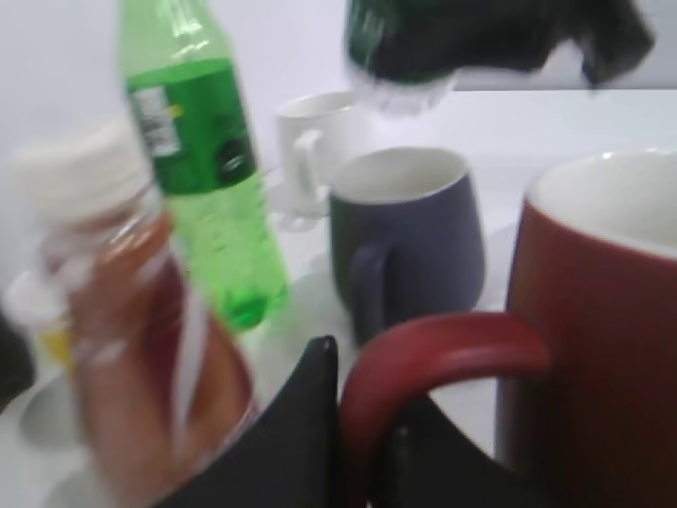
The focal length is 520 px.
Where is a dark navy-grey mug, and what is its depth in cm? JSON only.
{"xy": [407, 240], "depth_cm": 25.5}
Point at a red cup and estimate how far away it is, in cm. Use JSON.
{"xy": [582, 348], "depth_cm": 8.1}
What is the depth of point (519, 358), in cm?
8.2
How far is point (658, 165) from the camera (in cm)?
11.6
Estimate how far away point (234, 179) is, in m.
0.28
